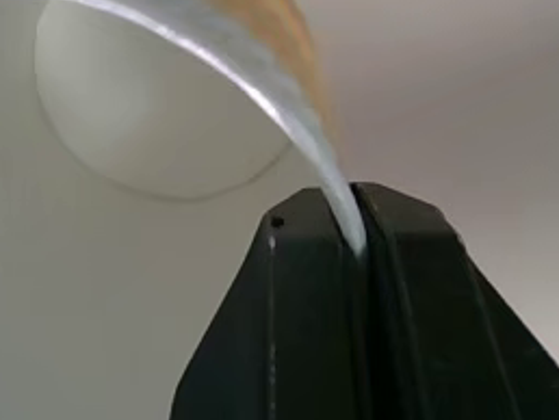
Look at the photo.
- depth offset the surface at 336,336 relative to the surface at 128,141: -0.105 m
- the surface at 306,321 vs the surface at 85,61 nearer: the surface at 306,321
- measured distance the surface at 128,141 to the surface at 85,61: 0.018 m
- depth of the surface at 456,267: 0.074 m
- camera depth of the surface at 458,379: 0.065 m
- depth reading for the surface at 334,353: 0.067 m
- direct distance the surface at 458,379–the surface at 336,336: 0.010 m
